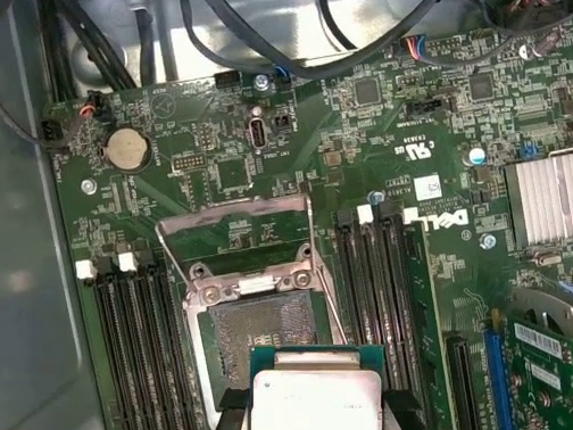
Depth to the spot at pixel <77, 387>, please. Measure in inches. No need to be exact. 8 in.
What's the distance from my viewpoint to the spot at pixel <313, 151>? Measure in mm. 232 mm.
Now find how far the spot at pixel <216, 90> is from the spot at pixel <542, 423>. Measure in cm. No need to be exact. 22 cm.
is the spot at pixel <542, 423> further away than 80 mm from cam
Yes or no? Yes.
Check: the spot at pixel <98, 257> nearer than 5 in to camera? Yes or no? No.
